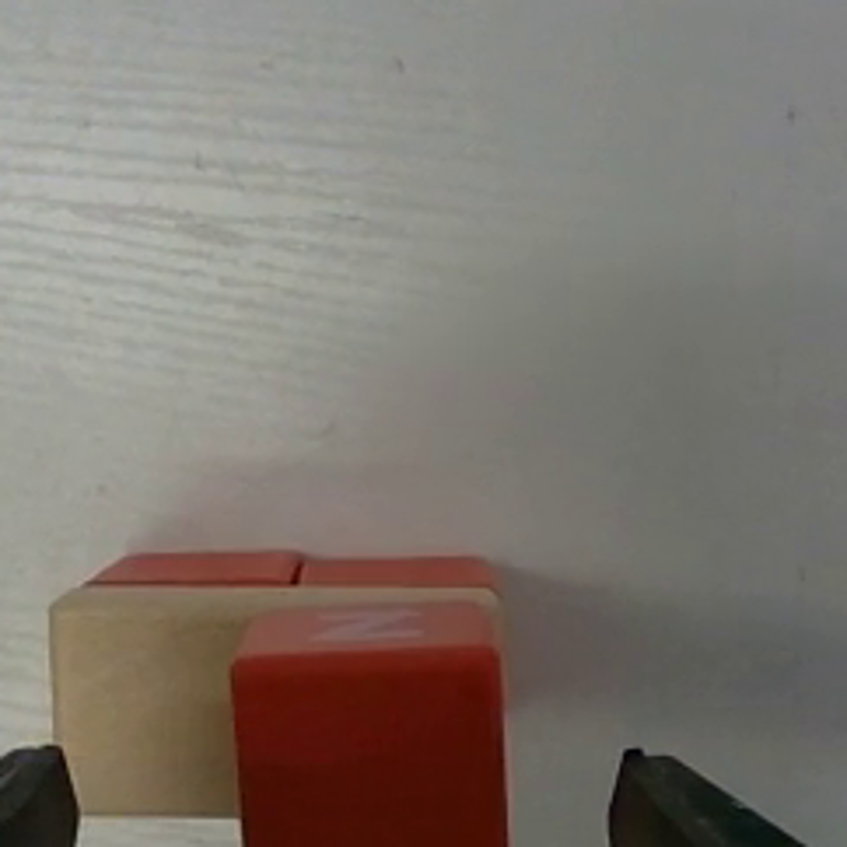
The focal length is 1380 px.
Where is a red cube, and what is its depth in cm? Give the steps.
Location: (372, 778)
Edges: (238, 760), (500, 750)
Span in the image = √((500 − 238)² + (760 − 750)²) = 262 px
Actual span ≈ 2.8 cm
Distance = focal length × actual span ÷ span in the image = 1380 × 2.8 ÷ 262 = 14.7 cm
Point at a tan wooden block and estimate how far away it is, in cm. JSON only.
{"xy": [141, 649], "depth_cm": 17.9}
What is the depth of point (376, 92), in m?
0.206
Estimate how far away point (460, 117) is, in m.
0.206
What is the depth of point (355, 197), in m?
0.209
